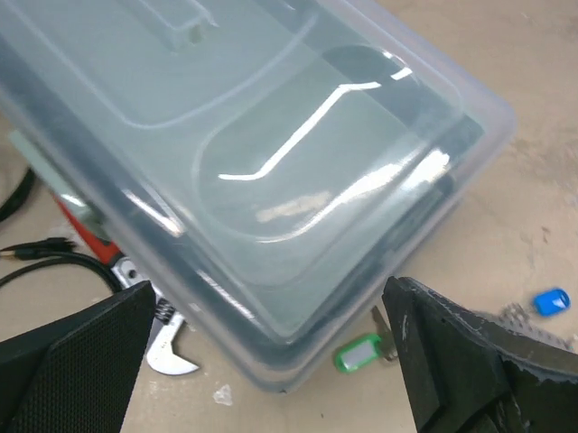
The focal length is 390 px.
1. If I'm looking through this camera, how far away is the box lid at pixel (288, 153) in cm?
approx. 18.4 cm
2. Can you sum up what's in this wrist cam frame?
A translucent plastic lid or container is close to the camera between two dark gripper fingers, with an adjustable wrench, a cable and other small items on the speckled surface below.
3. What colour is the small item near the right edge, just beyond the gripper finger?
It's bright blue.
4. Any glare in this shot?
Yes, there are bright reflections on the shiny plastic.
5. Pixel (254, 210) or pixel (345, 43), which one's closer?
pixel (254, 210)
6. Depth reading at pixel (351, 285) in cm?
approx. 18.0 cm
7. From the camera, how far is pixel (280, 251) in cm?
approx. 17.2 cm
